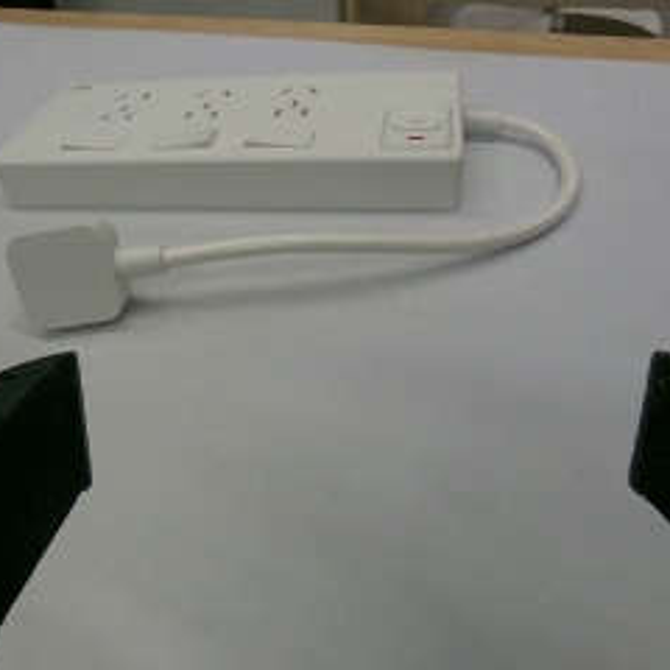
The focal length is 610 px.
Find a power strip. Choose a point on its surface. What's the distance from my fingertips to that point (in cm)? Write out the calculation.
Where the fingertips would meet: at (350, 381), depth ≈ 11.2 cm
Power strip: at (336, 140), depth ≈ 25.2 cm
Ahead = object depth - fingertip depth = 25.2 - 11.2 = 14.0 cm
Right of the fingertips ≈ 0.5 cm
Down from the fingertips ≈ -9.0 cm
Distance = sqrt(ahead^2 + right^2 + down^2) = sqrt(14.0^2 + 0.5^2 + (-9.0)^2) = 16.7 cm
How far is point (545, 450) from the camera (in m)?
0.166
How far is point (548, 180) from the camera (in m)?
0.260
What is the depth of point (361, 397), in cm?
18.7
